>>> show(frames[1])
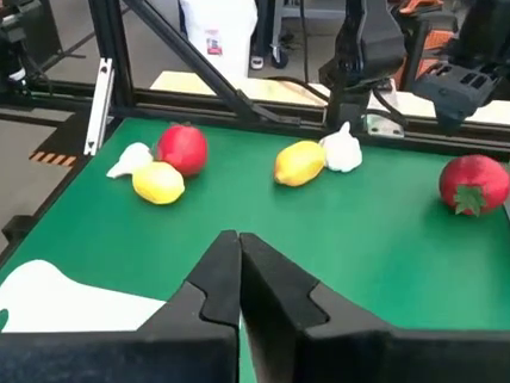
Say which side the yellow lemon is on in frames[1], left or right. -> Left.
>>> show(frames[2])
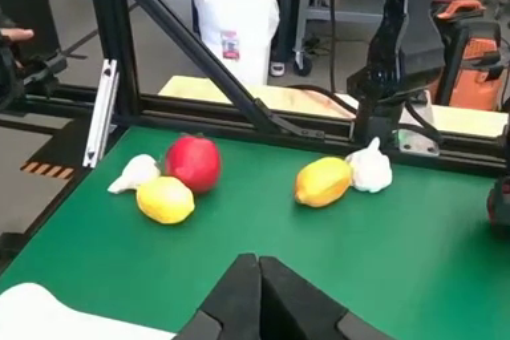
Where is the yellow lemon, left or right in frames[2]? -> Left.
